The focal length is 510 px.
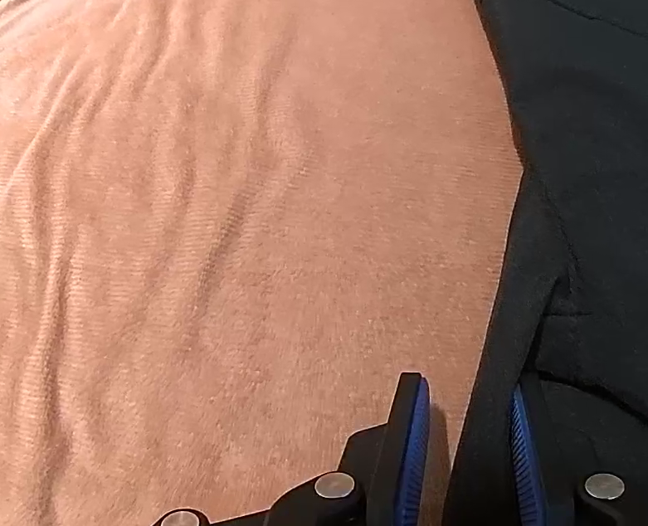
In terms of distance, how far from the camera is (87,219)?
175 mm

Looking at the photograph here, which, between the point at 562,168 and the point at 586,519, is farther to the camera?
the point at 562,168

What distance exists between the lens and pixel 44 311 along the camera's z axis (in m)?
0.16

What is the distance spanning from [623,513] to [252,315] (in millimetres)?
116

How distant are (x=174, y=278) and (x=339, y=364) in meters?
0.06

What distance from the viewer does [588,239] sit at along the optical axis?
13.7 centimetres

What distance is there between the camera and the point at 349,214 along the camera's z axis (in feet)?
0.54

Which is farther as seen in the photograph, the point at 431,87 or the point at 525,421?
the point at 431,87

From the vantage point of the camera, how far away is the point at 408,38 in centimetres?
20.3

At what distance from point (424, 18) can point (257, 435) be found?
7.25 inches

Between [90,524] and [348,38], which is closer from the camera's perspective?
[90,524]

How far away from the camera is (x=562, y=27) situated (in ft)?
0.58

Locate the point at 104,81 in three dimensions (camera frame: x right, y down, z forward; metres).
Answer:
(-0.104, -0.079, 0.208)

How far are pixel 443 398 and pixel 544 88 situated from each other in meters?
0.12

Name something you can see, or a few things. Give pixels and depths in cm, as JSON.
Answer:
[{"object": "rust bedspread", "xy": [170, 178], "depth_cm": 17.9}]

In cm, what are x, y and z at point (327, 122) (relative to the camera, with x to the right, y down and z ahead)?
(0.0, -5.1, 18.4)

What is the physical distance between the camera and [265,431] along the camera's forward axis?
0.14m

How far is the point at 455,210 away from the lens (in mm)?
163
